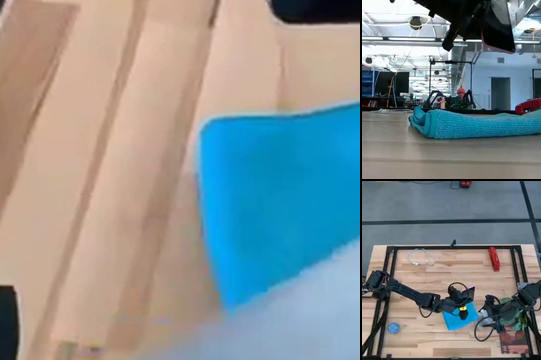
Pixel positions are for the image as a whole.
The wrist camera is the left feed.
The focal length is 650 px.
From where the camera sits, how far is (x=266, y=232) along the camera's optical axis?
322 mm

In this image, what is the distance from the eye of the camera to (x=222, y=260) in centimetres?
31.4

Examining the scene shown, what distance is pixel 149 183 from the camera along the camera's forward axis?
1.157 feet

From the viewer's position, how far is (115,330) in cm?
31.0

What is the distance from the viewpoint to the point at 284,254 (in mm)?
317

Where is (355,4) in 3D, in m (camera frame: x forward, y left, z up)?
(0.161, -0.043, 0.043)

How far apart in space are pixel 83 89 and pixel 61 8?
0.070m

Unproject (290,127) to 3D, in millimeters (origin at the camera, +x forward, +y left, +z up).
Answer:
(347, -58, 27)

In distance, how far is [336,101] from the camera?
378mm

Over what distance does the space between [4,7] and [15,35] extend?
0.088ft

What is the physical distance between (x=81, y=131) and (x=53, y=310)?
108 mm

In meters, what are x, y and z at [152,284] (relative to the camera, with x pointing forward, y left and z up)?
(0.322, 0.014, -0.052)

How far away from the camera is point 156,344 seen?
12.06 inches

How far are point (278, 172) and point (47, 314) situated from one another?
13.6cm

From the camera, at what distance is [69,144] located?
0.369m

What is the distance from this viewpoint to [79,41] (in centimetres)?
41.1

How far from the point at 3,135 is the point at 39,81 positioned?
1.68 inches
